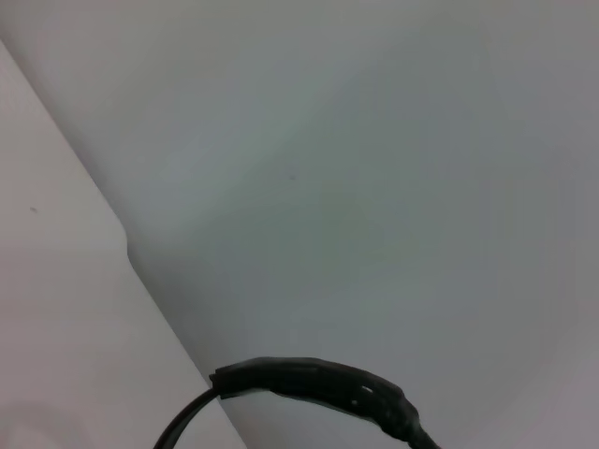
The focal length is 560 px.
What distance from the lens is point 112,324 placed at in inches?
16.84

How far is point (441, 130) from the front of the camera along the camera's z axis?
42.5 cm

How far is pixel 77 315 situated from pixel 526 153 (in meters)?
0.34

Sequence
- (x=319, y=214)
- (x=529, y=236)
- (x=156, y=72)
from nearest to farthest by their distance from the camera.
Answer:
(x=529, y=236), (x=319, y=214), (x=156, y=72)

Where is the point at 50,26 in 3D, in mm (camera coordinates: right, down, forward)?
(-287, -224, 643)

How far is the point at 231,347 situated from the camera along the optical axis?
0.49 metres

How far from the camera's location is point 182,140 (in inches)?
21.29

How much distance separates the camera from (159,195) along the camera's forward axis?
54.6 cm

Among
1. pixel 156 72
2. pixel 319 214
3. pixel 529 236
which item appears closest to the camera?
pixel 529 236

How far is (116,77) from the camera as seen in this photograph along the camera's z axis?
1.930 ft

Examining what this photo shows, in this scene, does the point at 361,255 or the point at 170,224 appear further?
the point at 170,224

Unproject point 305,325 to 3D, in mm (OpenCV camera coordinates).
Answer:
(0, 82, 461)

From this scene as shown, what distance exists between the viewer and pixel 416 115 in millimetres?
436

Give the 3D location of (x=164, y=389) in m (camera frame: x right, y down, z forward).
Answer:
(-0.103, 0.119, 0.415)

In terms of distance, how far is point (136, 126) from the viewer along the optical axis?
570 mm

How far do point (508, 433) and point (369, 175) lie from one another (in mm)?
210

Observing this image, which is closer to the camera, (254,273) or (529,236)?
(529,236)

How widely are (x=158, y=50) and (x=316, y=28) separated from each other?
175 mm

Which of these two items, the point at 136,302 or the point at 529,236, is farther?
the point at 136,302

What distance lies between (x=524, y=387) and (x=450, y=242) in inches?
4.30

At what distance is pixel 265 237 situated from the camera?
1.599 ft

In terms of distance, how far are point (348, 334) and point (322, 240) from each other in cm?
7.8

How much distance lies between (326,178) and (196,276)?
5.99 inches
